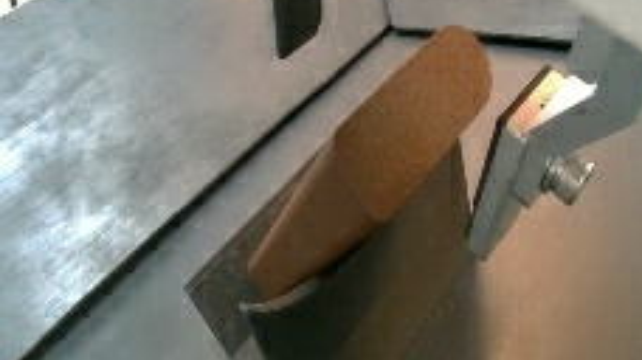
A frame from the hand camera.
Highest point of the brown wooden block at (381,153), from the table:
11.3 cm.
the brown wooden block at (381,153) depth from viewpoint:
12.3 cm.
